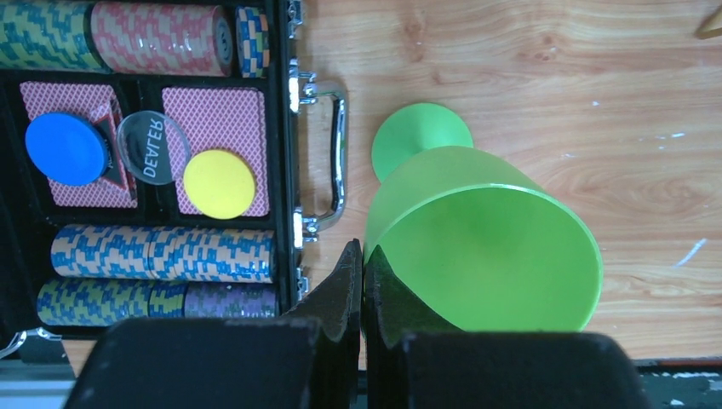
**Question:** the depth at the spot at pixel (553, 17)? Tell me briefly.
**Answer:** Seen from the camera, the spot at pixel (553, 17) lies at a depth of 24.4 centimetres.

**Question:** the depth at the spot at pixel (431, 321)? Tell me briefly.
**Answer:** Seen from the camera, the spot at pixel (431, 321) lies at a depth of 7.7 centimetres.

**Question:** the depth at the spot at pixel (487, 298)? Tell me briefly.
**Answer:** Seen from the camera, the spot at pixel (487, 298) lies at a depth of 15.9 centimetres.

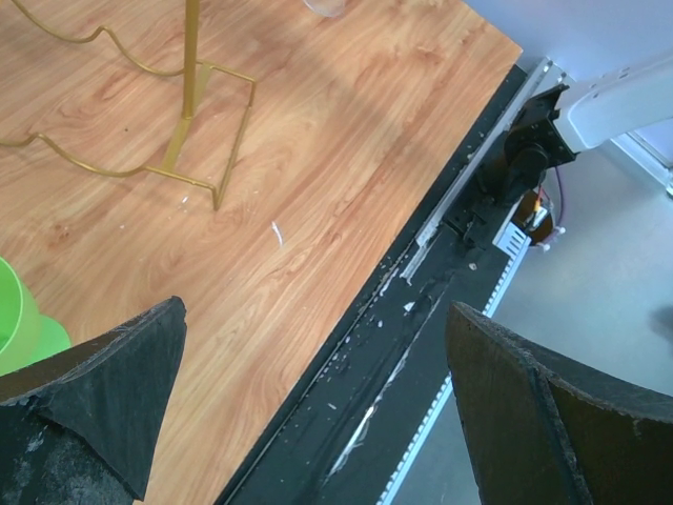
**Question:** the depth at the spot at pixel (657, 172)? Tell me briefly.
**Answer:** Seen from the camera, the spot at pixel (657, 172) lies at a depth of 77.0 centimetres.

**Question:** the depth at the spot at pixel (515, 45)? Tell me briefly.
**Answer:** Seen from the camera, the spot at pixel (515, 45) lies at a depth of 76.7 centimetres.

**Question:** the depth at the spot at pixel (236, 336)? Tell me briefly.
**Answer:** Seen from the camera, the spot at pixel (236, 336) lies at a depth of 45.1 centimetres.

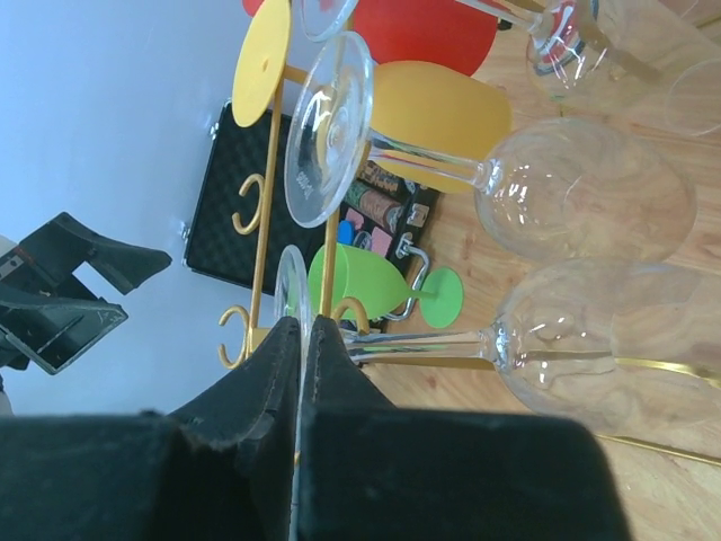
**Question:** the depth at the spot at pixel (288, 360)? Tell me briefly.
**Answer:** Seen from the camera, the spot at pixel (288, 360) lies at a depth of 10.4 centimetres.

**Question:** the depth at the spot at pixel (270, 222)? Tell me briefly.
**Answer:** Seen from the camera, the spot at pixel (270, 222) lies at a depth of 81.9 centimetres.

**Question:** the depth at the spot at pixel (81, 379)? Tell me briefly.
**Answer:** Seen from the camera, the spot at pixel (81, 379) lies at a depth of 83.3 centimetres.

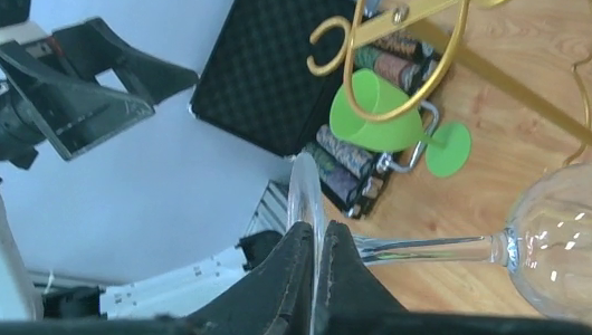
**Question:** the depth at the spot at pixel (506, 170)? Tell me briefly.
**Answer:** Seen from the camera, the spot at pixel (506, 170) lies at a depth of 53.5 centimetres.

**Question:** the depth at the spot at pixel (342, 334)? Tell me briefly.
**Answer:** Seen from the camera, the spot at pixel (342, 334) lies at a depth of 3.3 centimetres.

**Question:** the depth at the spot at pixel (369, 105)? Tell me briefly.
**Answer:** Seen from the camera, the spot at pixel (369, 105) lies at a depth of 57.0 centimetres.

